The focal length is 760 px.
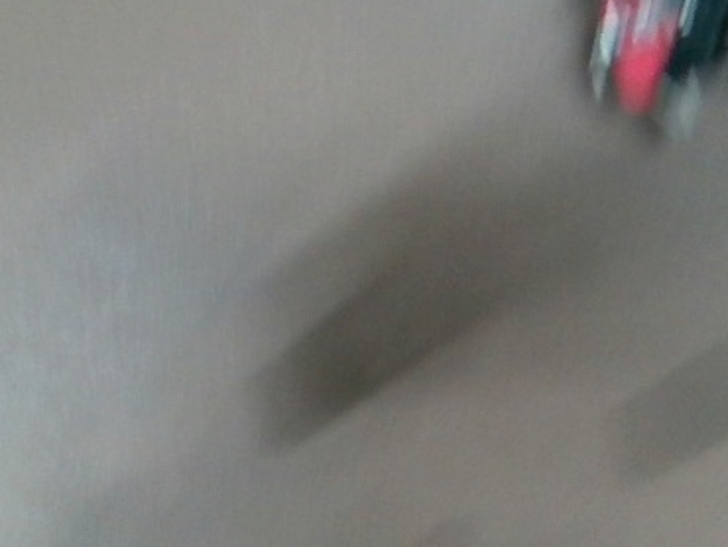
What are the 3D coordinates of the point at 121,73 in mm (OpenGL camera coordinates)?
(-54, 45, -170)

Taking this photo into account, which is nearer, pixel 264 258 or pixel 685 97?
pixel 685 97

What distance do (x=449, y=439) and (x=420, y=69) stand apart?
8.7cm

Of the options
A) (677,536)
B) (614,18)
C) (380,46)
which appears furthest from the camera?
(677,536)

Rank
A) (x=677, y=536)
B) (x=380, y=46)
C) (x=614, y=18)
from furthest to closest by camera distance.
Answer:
(x=677, y=536)
(x=380, y=46)
(x=614, y=18)

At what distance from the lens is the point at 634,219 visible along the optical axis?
163mm

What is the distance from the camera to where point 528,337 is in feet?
0.571

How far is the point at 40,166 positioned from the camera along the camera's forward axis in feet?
0.587

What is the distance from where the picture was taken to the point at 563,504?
0.185 m

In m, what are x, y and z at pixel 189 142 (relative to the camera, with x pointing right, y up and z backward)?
(-0.039, 0.029, -0.172)

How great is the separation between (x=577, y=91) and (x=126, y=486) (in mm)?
149

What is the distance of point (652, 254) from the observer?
0.165 meters

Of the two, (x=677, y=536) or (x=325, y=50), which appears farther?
(x=677, y=536)

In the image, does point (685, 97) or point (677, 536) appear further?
point (677, 536)

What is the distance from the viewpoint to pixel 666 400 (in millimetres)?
174

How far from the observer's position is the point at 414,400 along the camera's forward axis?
0.182 m

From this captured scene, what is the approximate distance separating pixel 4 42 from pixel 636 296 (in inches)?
6.00

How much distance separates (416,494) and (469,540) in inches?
0.72

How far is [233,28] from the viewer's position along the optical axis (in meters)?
0.164

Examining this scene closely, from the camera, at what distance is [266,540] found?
19.9cm

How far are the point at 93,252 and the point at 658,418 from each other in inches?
5.47

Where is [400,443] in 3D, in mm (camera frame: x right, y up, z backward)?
(9, -42, -186)

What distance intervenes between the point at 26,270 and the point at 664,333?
152 millimetres
